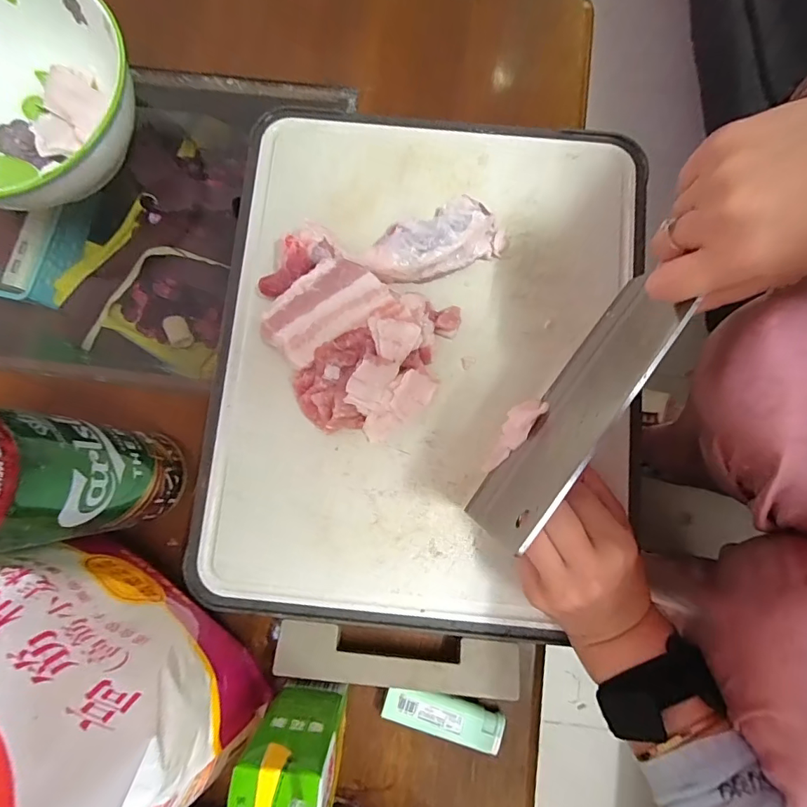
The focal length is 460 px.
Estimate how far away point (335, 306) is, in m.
0.293
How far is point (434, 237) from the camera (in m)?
0.315
